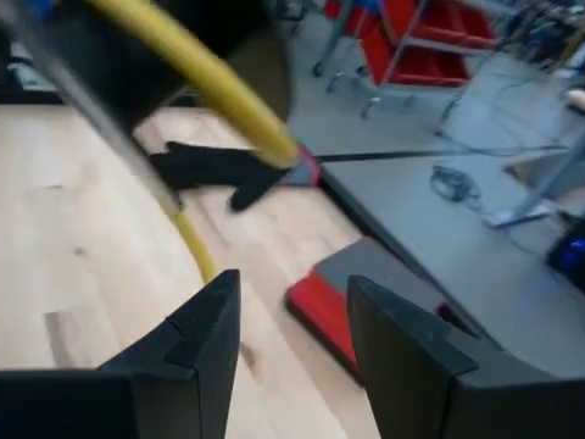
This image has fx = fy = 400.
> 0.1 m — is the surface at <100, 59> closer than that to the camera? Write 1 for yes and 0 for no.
1
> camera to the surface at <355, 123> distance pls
2.87 m.
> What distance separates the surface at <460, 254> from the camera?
2.01 m.
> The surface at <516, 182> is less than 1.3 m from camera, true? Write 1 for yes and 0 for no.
0
